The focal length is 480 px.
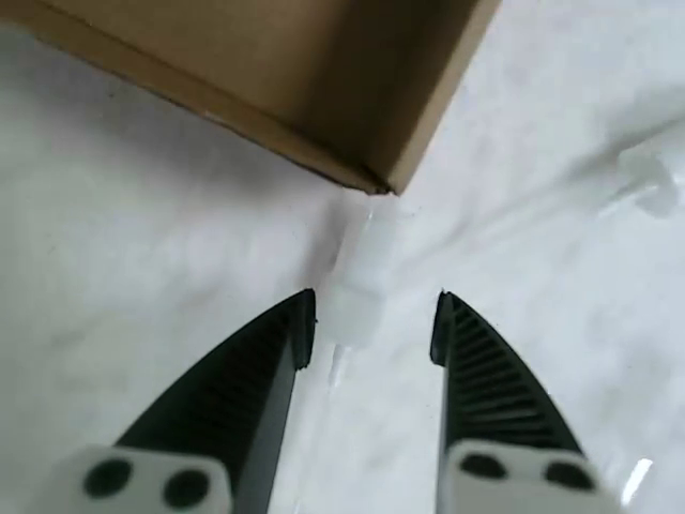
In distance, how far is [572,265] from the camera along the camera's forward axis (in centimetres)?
17.6

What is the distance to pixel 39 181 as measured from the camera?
0.515ft

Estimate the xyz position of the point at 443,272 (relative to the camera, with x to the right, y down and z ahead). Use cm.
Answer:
(3.3, 0.5, 17.2)

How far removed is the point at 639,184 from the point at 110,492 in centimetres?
17.8

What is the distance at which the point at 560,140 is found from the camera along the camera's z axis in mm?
167

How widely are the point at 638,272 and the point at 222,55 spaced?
0.533 ft

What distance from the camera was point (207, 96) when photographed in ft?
0.435

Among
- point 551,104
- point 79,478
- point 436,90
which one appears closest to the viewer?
point 79,478

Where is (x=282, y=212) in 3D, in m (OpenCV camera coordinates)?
(-0.024, -0.015, 0.164)

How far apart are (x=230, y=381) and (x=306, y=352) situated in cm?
3.4

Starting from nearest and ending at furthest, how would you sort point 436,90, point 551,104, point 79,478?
1. point 79,478
2. point 436,90
3. point 551,104

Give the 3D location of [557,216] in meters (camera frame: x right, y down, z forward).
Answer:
(0.073, -0.014, 0.172)

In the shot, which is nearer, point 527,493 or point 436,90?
point 527,493

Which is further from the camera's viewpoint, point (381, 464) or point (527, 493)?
point (381, 464)

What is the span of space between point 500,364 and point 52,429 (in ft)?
0.530

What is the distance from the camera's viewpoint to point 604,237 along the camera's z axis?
6.88 inches

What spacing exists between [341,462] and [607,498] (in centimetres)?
12.8

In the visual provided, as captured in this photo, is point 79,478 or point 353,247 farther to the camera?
point 353,247

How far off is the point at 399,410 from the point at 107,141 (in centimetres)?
13.8

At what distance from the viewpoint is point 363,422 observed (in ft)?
0.596

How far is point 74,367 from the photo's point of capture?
0.560 feet

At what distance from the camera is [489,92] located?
0.162 m

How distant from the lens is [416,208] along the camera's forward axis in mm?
167
